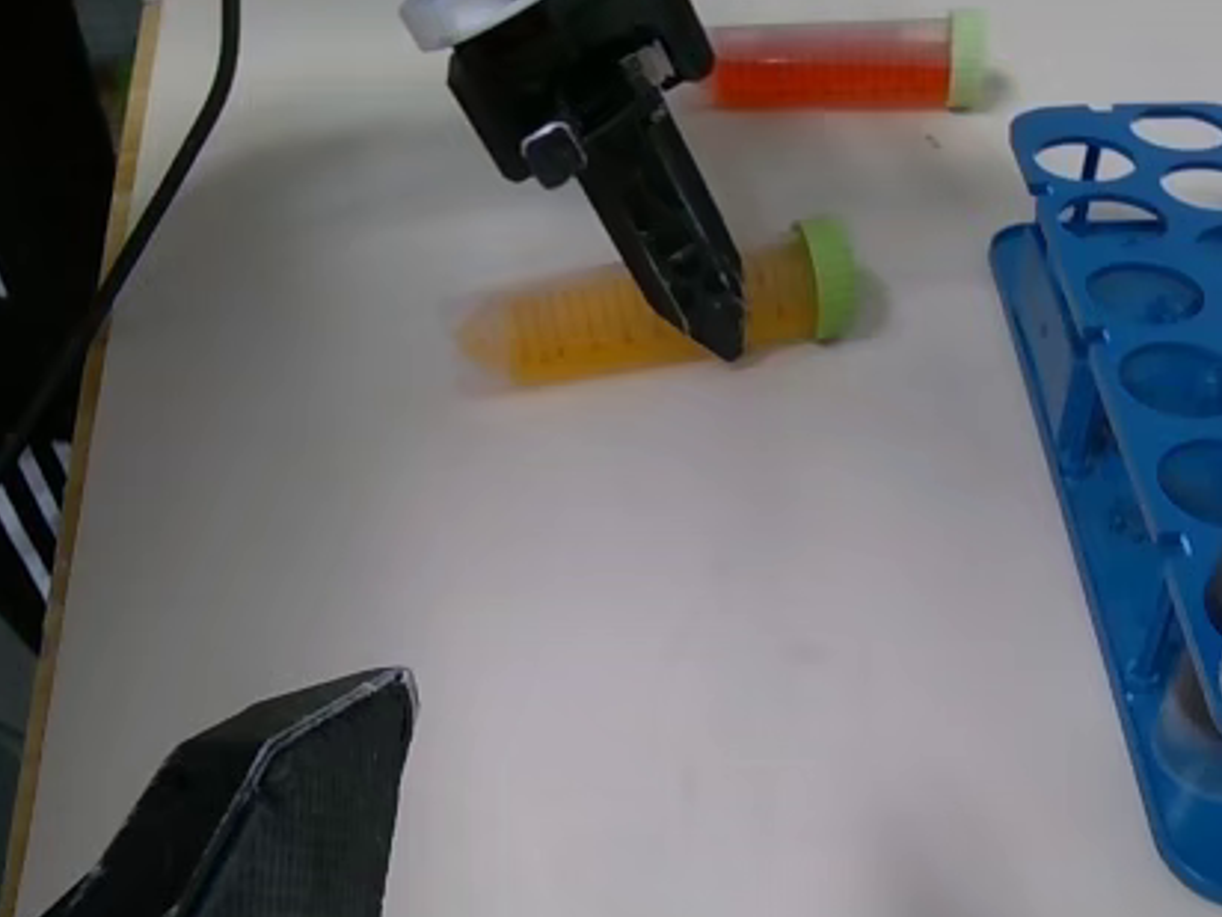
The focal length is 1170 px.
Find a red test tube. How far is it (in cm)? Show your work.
Location: (826, 63)
Opposite edges: (846, 25), (851, 108)
Span in the image = sqrt((851 - 846)^2 + (108 - 25)^2) = 83 px
Physical span ≈ 3.0 cm
Distance = focal length * physical span / span in the image = 1170 * 3.0 / 83 = 42.3 cm
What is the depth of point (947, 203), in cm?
39.9
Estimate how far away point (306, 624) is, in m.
0.279
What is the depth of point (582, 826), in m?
0.237
